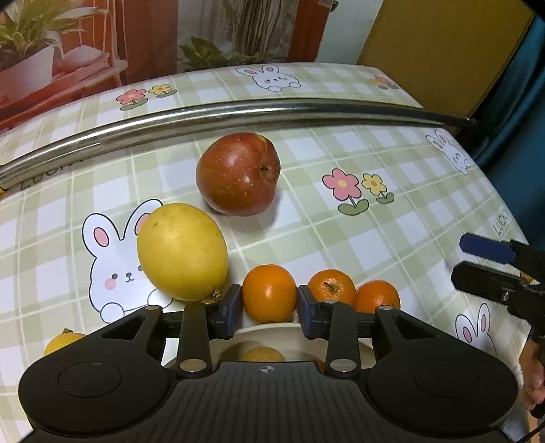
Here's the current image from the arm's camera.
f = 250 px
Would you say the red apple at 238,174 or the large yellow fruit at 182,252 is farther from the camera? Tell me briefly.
Looks like the red apple.
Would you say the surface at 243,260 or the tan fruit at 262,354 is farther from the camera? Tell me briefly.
Looks like the surface at 243,260.
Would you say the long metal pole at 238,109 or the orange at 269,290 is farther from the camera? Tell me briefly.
Looks like the long metal pole.
